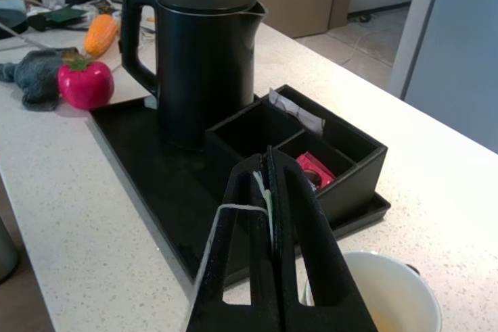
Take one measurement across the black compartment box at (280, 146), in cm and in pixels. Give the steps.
Real size ≈ 19.7 cm
Opposite edges: (212, 126), (378, 176)
Apparent size = √((378 - 212)² + (176 - 126)²) = 173 px
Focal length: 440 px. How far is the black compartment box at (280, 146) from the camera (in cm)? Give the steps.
Distance = focal length × real size / apparent size = 440 × 19.7 / 173 = 50.1 cm
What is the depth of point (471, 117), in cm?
162.4
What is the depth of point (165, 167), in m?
0.556
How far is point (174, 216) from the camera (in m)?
0.483
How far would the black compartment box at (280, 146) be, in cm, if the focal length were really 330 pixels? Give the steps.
Distance = focal length × real size / apparent size = 330 × 19.7 / 173 = 37.6 cm
